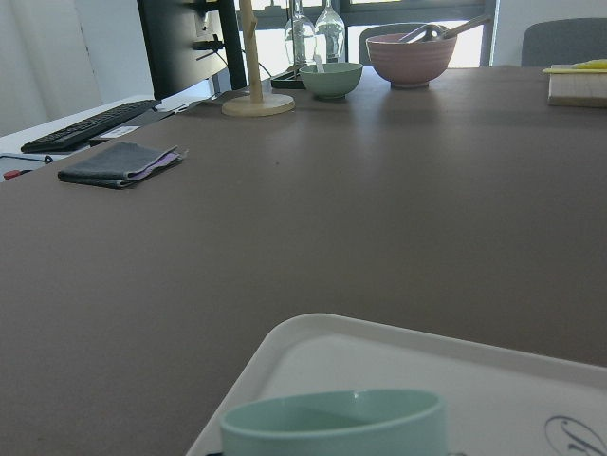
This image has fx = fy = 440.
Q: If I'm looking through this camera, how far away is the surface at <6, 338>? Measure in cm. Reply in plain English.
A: The surface at <6, 338> is at a depth of 31.2 centimetres.
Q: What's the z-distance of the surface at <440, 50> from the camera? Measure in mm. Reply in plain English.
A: The surface at <440, 50> is at a depth of 893 millimetres.
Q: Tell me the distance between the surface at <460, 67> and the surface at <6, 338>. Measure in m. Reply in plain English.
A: The direct distance between the surface at <460, 67> and the surface at <6, 338> works out to 1.143 metres.
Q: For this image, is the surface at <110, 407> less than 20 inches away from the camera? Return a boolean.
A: True
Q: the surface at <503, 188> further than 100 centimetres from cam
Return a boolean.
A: False
